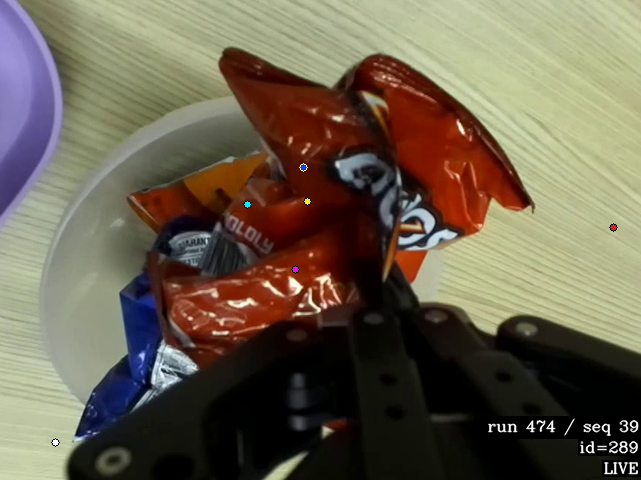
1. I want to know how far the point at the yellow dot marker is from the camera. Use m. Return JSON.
{"result_m": 0.152}
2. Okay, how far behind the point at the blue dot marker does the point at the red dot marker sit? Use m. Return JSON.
{"result_m": 0.305}
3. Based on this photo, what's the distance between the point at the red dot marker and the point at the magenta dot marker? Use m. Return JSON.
{"result_m": 0.384}
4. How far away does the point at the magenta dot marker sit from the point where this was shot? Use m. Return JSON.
{"result_m": 0.148}
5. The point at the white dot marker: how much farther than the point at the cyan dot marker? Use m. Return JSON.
{"result_m": 0.214}
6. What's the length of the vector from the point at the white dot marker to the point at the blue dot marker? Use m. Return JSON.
{"result_m": 0.331}
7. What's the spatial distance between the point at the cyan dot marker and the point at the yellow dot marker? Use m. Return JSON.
{"result_m": 0.018}
